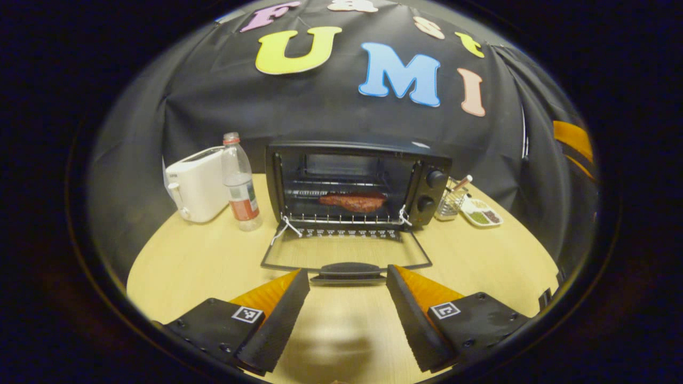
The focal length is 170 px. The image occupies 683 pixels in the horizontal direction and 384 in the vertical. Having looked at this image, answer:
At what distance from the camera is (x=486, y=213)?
0.410m

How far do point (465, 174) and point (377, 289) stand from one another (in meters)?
0.808

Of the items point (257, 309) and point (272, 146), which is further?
point (272, 146)

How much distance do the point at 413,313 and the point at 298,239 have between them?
30.4 cm

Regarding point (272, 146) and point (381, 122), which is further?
point (381, 122)

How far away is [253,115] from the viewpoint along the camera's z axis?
1.703 feet

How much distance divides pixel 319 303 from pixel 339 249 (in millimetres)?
133

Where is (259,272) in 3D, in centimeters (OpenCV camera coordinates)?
(-14.9, 15.4, 25.2)

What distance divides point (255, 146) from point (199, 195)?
1.188ft

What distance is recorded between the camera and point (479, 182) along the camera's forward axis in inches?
28.70

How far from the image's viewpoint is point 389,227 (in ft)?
1.173

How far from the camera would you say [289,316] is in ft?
0.261

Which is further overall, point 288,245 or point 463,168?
point 463,168

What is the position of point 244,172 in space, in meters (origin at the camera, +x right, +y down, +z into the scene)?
(-0.194, -0.054, 0.297)

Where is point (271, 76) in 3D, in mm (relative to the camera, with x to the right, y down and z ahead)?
(-261, -507, 442)

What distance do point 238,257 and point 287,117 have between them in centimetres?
54.6

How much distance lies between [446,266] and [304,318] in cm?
28.1

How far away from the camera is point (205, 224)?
1.129 feet

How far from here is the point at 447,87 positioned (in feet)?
1.618

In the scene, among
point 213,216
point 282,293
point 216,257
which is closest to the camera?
point 282,293

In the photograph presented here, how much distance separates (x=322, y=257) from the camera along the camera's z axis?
0.979 ft

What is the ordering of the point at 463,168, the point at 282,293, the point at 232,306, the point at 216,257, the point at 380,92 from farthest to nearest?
1. the point at 463,168
2. the point at 380,92
3. the point at 216,257
4. the point at 282,293
5. the point at 232,306

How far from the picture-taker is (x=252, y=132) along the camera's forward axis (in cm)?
55.4
